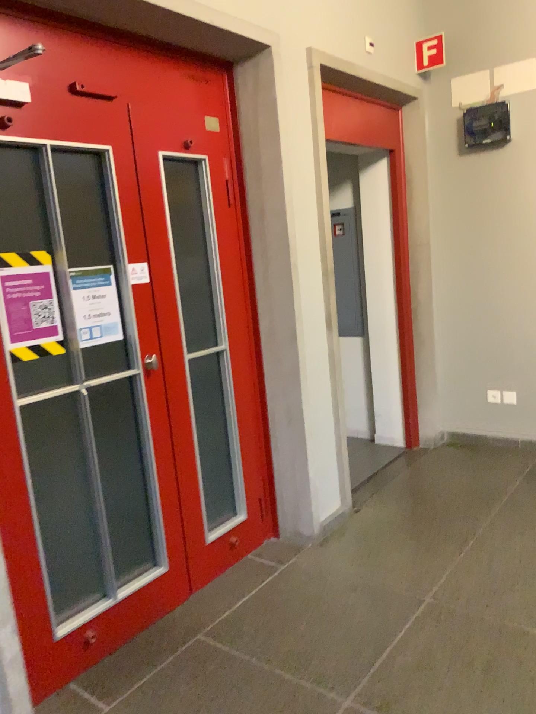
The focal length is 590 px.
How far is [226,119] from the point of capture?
9.11 feet

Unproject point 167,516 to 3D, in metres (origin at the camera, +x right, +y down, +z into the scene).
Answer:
(-0.43, 0.72, 2.54)

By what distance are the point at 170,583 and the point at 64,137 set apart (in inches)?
73.2

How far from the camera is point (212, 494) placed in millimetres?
2918

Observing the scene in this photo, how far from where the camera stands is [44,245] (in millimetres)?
3594

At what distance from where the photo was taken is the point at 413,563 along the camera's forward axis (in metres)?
2.77

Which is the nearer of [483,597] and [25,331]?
[25,331]

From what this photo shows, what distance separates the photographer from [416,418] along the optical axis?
436 centimetres

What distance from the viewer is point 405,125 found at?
3922 millimetres

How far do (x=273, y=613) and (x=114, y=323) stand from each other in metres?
1.37

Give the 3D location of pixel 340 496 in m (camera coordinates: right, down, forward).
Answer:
(0.41, 0.82, 3.29)

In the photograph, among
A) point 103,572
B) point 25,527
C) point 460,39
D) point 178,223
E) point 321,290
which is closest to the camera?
point 25,527

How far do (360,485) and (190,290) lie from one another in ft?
5.47

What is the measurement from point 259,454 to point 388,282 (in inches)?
70.0

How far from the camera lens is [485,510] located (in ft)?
10.6

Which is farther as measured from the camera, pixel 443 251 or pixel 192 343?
pixel 443 251

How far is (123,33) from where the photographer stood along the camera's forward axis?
227 cm

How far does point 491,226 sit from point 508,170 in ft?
1.19

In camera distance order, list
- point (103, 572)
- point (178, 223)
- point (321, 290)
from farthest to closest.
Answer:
1. point (321, 290)
2. point (178, 223)
3. point (103, 572)

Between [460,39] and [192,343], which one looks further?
[460,39]

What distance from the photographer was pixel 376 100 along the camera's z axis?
3.57 metres

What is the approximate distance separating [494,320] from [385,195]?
1.14 metres

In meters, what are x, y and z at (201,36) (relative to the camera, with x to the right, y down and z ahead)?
(-0.27, -1.27, 2.39)
